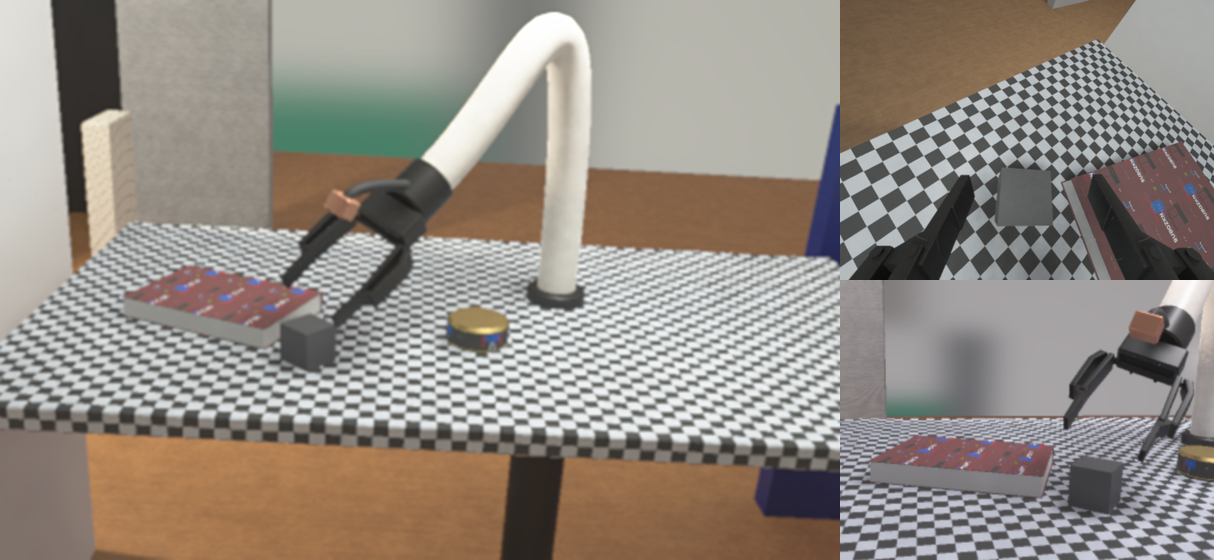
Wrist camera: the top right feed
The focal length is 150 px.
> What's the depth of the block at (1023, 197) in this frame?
141 mm
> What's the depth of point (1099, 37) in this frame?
1817 mm
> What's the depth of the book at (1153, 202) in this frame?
197 mm
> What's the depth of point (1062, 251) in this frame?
175 mm
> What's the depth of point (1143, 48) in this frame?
414 mm
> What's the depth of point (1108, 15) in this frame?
2114 mm
